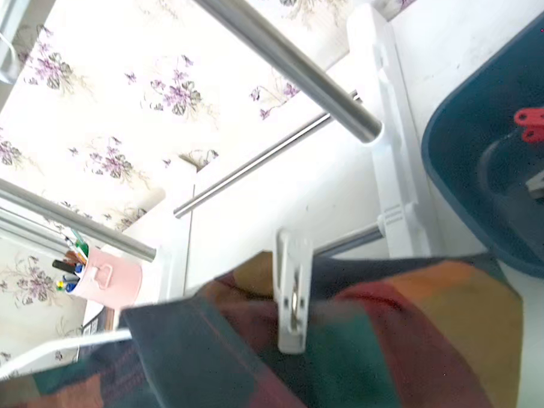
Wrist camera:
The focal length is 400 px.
**Question:** i need the depth for the spot at (x=198, y=132)
**Answer:** approx. 69.9 cm

**Question:** i need the depth for the spot at (x=181, y=229)
**Answer:** approx. 66.0 cm

**Question:** i need the depth for the spot at (x=433, y=218)
**Answer:** approx. 39.3 cm

